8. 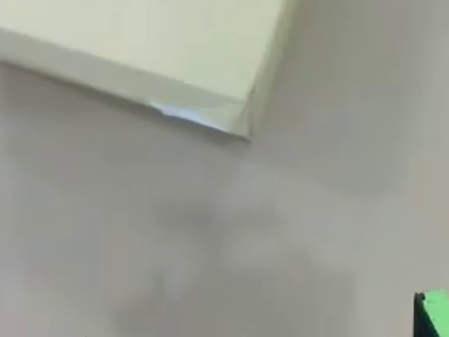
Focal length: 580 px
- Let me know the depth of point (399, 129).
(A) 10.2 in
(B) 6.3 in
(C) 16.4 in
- C
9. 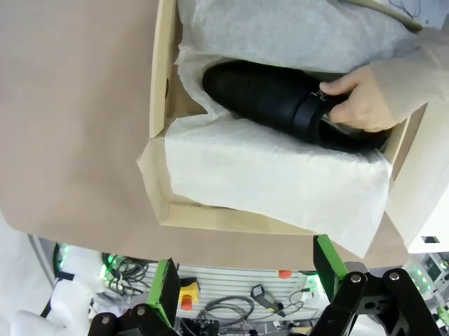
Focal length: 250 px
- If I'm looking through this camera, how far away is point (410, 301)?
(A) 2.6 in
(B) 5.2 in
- A
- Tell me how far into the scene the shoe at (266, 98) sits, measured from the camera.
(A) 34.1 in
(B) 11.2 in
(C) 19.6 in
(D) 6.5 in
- B
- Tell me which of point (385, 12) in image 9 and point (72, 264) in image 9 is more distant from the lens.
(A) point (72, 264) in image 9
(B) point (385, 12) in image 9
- A
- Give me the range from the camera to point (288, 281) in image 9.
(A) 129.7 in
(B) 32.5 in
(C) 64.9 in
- B
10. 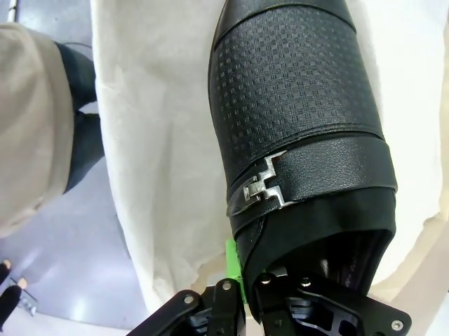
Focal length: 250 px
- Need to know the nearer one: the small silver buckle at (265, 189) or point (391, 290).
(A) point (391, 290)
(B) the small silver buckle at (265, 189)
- B
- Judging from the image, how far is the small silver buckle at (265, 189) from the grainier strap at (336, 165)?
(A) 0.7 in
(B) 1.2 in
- B
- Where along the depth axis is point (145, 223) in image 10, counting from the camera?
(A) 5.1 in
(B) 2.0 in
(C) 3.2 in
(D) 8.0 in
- D
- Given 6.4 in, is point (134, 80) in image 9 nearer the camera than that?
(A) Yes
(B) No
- B
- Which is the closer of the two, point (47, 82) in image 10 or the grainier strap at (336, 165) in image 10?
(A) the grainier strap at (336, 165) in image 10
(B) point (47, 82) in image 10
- A
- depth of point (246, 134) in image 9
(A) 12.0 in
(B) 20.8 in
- A
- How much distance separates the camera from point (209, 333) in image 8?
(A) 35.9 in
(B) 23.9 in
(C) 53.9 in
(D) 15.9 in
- D
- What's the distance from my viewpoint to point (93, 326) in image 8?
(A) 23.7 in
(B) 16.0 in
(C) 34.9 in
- B
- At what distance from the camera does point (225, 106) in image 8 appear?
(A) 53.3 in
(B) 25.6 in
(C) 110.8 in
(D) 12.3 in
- D
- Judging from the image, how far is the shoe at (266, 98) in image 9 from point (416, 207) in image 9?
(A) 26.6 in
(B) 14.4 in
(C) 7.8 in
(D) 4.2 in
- B
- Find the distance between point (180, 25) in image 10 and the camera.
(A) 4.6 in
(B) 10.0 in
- B
